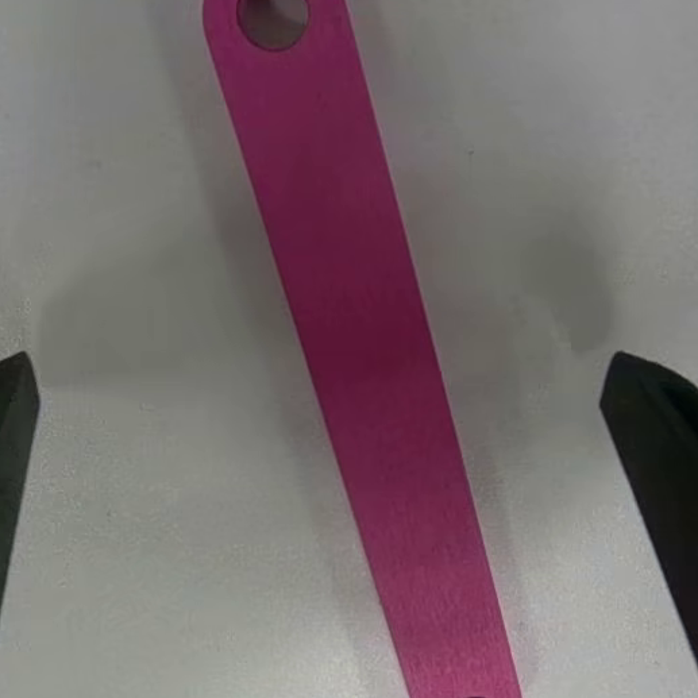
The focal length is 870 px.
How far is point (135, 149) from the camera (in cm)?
11.9
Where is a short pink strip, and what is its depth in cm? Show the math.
Location: (362, 344)
Endpoints: (306, 364), (431, 331)
Span in the image = √((431 − 306)² + (364 − 331)²) = 129 px
Actual span ≈ 1.8 cm
Distance = focal length × actual span / span in the image = 870 × 1.8 / 129 = 12.1 cm
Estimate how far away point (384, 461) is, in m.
0.130
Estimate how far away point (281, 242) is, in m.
0.118
